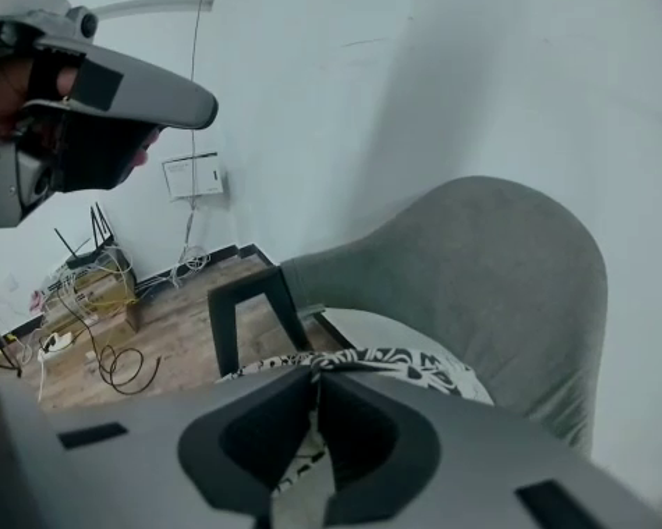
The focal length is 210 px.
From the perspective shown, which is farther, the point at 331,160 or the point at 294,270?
the point at 331,160

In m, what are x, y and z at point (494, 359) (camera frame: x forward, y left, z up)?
(0.257, -0.242, -0.140)

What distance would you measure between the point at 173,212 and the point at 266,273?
102.9 cm

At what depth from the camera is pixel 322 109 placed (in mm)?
491

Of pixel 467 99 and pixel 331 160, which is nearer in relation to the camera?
pixel 467 99

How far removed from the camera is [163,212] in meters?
0.903

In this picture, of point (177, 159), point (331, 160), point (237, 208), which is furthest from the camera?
point (237, 208)

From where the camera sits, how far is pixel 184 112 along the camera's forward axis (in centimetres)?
7.9

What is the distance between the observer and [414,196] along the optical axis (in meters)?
0.405

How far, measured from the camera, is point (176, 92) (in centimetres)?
6.9

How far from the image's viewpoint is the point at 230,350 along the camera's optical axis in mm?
297

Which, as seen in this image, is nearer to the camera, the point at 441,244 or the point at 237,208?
the point at 441,244

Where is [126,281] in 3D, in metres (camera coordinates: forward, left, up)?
(0.759, 0.995, -0.091)

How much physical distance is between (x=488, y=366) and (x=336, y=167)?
543mm

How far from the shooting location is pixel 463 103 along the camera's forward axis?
267 millimetres

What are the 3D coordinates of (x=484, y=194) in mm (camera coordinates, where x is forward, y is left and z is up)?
(246, -208, 93)

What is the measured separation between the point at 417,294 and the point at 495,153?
10.27 inches

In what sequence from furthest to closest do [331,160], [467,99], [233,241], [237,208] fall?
[233,241] > [237,208] > [331,160] > [467,99]

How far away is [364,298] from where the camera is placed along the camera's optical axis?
375mm

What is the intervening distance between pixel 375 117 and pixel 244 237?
1.088 meters

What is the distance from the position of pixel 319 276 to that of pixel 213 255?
44.72 inches

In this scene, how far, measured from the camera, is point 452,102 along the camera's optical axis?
0.279 meters

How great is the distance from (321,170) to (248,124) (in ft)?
1.779
